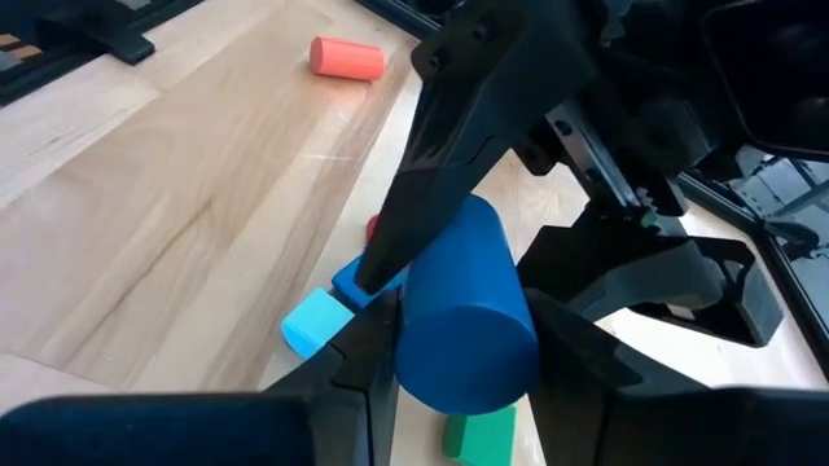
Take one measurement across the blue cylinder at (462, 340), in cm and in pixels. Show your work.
True size ≈ 4.1 cm
Edge pixels: (431, 243), (485, 412)
Size in the image = √((485 − 431)² + (412 − 243)²) = 177 px
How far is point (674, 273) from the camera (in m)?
0.123
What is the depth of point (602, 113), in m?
0.126
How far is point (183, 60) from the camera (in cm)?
30.5
